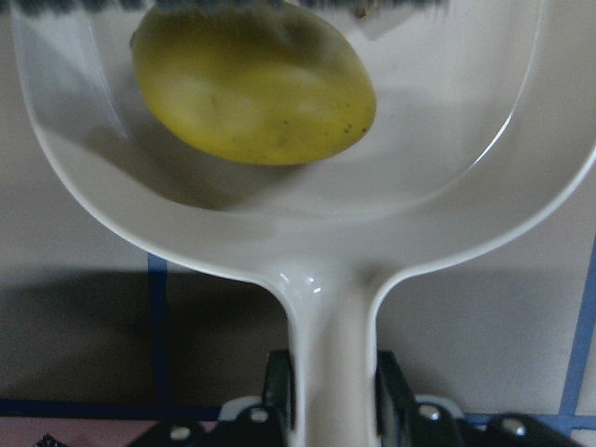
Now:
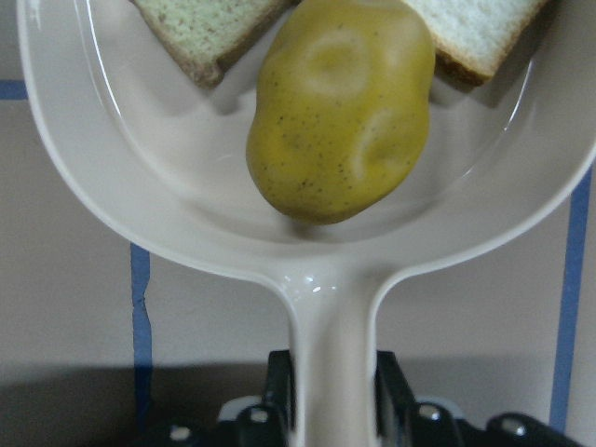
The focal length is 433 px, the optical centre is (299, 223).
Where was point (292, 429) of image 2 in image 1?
moved
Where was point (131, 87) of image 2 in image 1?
out of view
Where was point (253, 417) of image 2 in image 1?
on the gripper
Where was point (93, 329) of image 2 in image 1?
[105, 231]
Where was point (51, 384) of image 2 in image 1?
[63, 287]
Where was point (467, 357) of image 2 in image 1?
[495, 269]
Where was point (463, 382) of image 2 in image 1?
[488, 295]
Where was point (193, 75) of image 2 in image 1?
out of view
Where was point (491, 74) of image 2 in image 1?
out of view
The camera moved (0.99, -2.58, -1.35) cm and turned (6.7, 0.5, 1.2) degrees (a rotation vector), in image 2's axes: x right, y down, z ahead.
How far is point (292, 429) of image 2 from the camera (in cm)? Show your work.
Match in image 1: it moved, so can't triangulate
Estimated depth ~ 14.5 cm
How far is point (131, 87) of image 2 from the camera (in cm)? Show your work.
Match in image 1: out of view, so can't triangulate
Estimated depth ~ 21.5 cm
